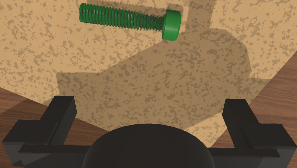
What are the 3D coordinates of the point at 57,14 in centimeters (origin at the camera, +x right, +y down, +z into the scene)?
(-6.0, -4.6, 14.4)

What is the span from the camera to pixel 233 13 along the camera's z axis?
0.457ft

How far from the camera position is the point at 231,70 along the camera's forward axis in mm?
159

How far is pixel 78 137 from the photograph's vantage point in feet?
0.792

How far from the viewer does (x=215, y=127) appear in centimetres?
18.6

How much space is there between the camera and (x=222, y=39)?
0.148 metres

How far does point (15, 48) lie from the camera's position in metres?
0.158

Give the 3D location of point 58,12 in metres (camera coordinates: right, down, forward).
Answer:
(-0.059, -0.047, 0.143)

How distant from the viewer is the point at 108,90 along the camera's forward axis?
172 mm

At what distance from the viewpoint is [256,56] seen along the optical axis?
0.153 meters

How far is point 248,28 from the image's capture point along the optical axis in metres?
0.143

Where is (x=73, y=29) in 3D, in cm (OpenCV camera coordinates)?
(-5.1, -3.7, 14.9)
